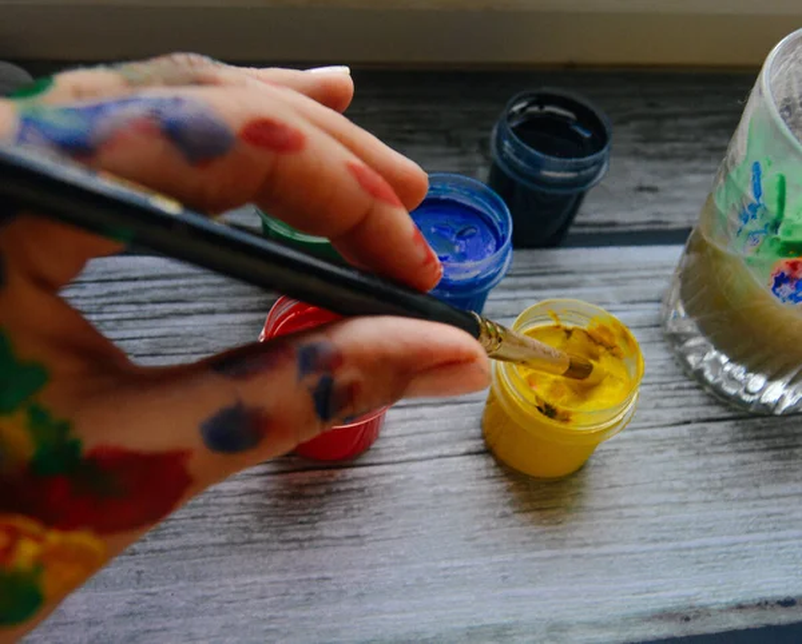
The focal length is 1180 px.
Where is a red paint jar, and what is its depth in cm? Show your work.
Position in the image: (340, 433)
Opposite edges: (284, 298), (353, 457)
Apparent size = sqrt((353 - 284)**2 + (457 - 298)**2) = 173 px
Actual size ~ 4.1 cm
Distance from the camera = focal length * actual size / apparent size = 1180 * 4.1 / 173 = 28.0 cm
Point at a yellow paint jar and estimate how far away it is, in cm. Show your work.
Position in the image: (559, 402)
Opposite edges: (515, 468), (611, 315)
Apparent size = sqrt((611 - 515)**2 + (468 - 315)**2) = 181 px
Actual size ~ 4.3 cm
Distance from the camera = focal length * actual size / apparent size = 1180 * 4.3 / 181 = 28.0 cm
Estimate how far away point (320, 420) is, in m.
0.219
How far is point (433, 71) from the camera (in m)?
0.367
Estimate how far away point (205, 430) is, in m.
0.210
